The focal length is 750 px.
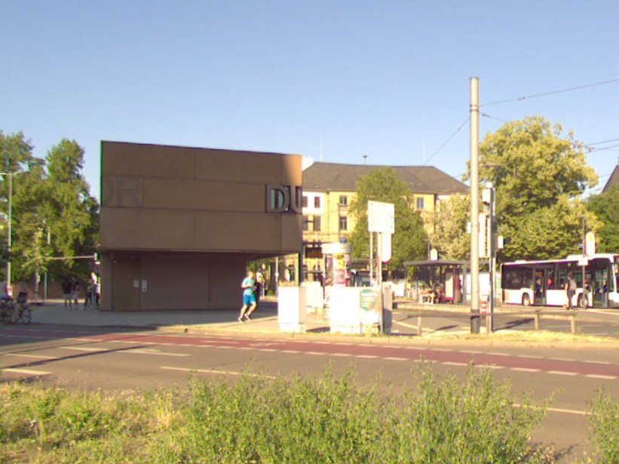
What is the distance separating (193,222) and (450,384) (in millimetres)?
26086

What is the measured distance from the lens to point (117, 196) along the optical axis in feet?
115

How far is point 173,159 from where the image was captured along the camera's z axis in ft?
118

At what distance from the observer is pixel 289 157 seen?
1464 inches

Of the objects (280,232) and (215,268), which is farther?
(215,268)

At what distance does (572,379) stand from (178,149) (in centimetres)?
2736

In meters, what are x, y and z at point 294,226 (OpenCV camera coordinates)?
(-0.64, -0.29, 37.01)

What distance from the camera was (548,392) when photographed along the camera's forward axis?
32.8 ft

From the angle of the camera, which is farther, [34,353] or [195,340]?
[195,340]

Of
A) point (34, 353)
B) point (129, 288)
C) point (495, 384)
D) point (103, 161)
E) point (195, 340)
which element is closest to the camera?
point (495, 384)

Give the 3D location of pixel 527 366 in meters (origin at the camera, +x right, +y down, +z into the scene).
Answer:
(3.86, 2.33, 12.85)

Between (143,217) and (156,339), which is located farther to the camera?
(143,217)

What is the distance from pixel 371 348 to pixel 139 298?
23681 millimetres

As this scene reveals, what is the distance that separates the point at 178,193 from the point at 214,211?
1.76m

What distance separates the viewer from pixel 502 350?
617 inches

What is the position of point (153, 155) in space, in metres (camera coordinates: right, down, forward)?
(-6.94, -3.34, 35.61)

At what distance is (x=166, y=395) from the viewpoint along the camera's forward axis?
422 inches

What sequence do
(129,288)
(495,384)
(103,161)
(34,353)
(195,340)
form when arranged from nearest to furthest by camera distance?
1. (495,384)
2. (34,353)
3. (195,340)
4. (103,161)
5. (129,288)

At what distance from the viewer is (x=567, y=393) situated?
9.85m

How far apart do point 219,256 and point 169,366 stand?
949 inches

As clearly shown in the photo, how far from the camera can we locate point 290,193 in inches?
1462

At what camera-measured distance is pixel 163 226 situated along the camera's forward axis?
1397 inches

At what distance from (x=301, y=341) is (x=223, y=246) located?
17.3m
